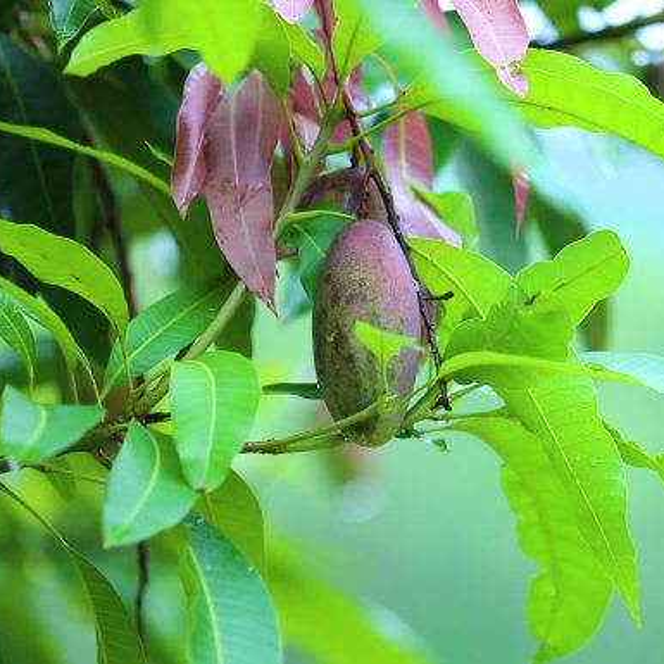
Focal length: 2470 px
the unripe mango with red blush at x=376, y=304 end-to-end length	10.0 cm
point-to-point distance the pink young leaf at x=245, y=181–the unripe mango with red blush at x=376, y=304	10.5 cm
3D dist the green leaf at x=626, y=121 to the branch at x=402, y=245	11.9 cm
the branch at x=402, y=245 depth from viewpoint	114.4 cm
the pink young leaf at x=245, y=181 measured width	3.0 cm
the pink young leaf at x=245, y=181 depth (from camera)	115.4 cm
